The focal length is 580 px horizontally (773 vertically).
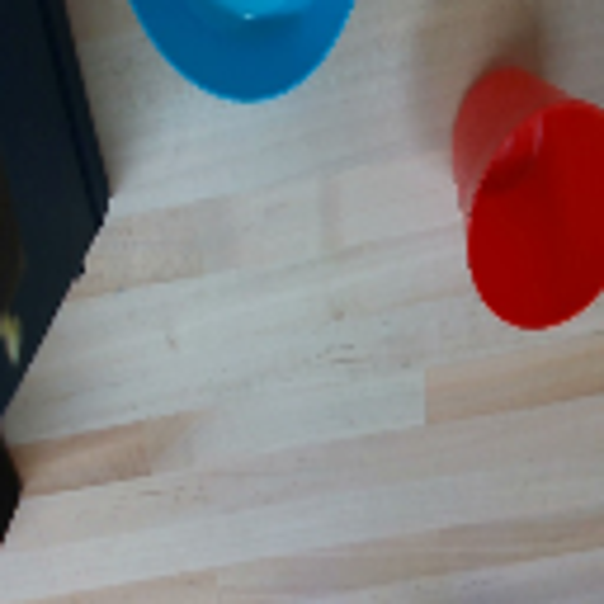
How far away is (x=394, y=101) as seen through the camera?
326mm

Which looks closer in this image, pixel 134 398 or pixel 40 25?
pixel 40 25

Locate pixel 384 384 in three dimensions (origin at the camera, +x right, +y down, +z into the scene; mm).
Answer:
(55, 42, 390)

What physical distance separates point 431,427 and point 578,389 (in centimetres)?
9.9

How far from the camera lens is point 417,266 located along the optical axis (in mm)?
362

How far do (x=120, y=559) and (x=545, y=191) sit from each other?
34.8cm

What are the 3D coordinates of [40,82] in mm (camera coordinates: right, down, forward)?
(-120, -75, 270)

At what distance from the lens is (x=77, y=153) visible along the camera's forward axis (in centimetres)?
30.4

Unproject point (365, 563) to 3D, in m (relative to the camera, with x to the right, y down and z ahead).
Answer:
(0.048, 0.150, 0.445)

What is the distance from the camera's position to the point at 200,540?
430 mm

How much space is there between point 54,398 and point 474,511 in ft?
0.983

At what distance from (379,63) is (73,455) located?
0.277 meters

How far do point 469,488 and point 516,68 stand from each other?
8.72 inches

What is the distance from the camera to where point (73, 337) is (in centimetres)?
36.9

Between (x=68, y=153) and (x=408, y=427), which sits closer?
(x=68, y=153)

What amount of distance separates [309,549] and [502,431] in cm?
15.4

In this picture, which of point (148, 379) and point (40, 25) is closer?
point (40, 25)

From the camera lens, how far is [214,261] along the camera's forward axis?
0.354 meters

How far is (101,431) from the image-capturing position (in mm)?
394

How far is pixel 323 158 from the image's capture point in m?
0.336

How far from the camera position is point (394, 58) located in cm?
31.7
